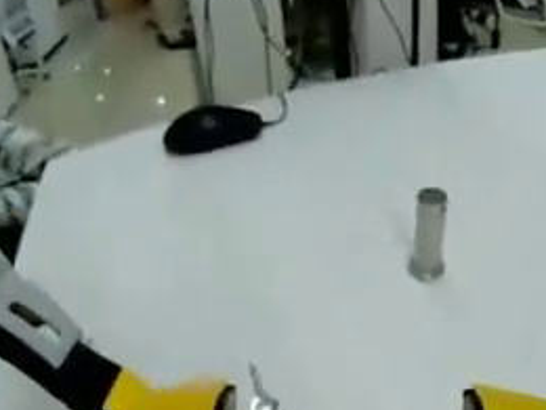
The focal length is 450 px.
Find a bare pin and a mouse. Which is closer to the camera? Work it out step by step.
Bare pin: at (431, 234), depth ≈ 27.7 cm
Mouse: at (206, 127), depth ≈ 45.1 cm
Compare the depths: 27.7 < 45.1
Closer to the camera: bare pin
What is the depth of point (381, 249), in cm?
32.7
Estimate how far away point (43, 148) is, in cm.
79.4
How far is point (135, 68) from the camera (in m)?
3.073
